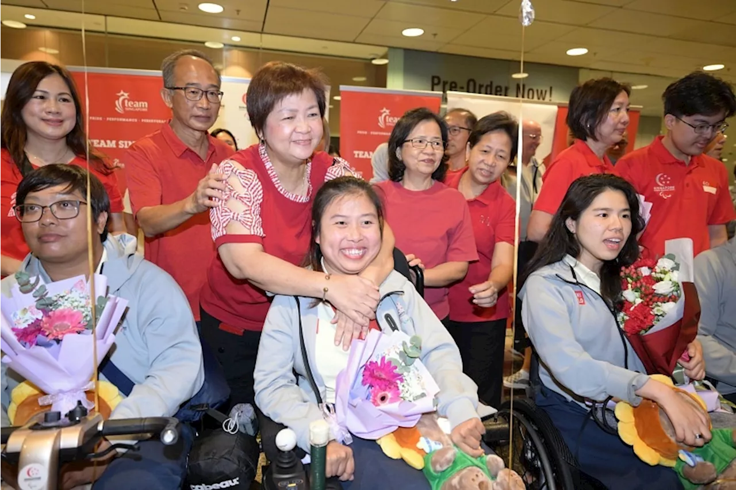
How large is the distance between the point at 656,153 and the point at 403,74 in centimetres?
479

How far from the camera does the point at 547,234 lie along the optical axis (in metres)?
1.91

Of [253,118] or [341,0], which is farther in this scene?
[341,0]

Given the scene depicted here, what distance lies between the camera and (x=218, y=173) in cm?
152

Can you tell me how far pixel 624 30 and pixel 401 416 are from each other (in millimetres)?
4757

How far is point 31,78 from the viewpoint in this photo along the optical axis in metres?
1.55

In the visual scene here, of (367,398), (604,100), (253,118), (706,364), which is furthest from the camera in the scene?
(604,100)

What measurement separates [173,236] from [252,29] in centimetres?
421

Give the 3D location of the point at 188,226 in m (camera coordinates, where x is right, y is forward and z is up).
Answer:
(-0.80, 2.17, 0.08)

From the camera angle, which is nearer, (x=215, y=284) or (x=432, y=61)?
(x=215, y=284)

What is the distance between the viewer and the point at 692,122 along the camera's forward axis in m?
2.24

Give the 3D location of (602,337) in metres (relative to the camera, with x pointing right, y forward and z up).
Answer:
(0.82, 1.70, -0.32)

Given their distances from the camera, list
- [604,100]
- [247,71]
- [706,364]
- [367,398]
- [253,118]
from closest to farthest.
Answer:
[367,398] → [253,118] → [706,364] → [604,100] → [247,71]

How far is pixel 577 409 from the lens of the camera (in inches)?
65.1

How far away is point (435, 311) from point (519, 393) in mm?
815

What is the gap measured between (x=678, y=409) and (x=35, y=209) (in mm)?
1924

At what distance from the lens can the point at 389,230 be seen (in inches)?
67.3

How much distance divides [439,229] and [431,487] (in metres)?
1.13

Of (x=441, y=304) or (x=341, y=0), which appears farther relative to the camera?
(x=341, y=0)

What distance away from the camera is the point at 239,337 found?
5.84ft

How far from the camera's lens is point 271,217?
5.25ft

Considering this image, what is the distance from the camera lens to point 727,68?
9.88ft

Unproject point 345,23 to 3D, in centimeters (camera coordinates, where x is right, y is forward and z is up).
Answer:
(-24, 523, 238)
